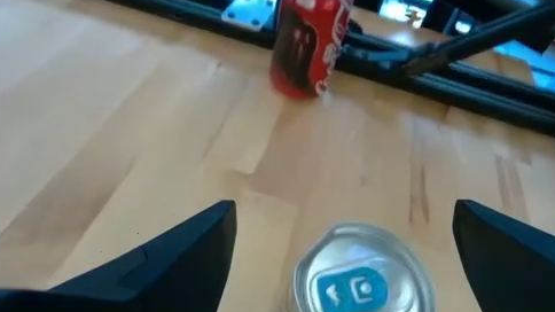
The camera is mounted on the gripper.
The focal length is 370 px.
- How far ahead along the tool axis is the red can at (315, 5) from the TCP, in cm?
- Close to 24.5 centimeters.
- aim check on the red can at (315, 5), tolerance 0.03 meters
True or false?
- False.
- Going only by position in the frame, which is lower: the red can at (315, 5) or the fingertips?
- In the frame, the fingertips appear lower than the red can at (315, 5).
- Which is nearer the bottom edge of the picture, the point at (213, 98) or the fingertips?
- The fingertips are closer to the bottom edge than the point at (213, 98).
